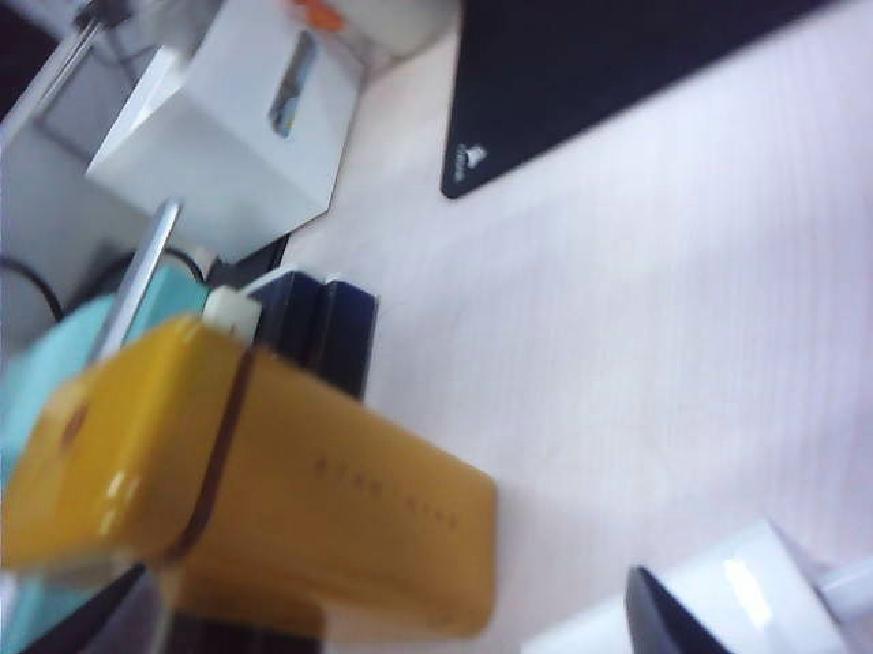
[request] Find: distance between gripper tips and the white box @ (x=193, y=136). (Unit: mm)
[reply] Estimated at 376 mm.
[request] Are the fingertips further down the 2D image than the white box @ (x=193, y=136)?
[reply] Yes.
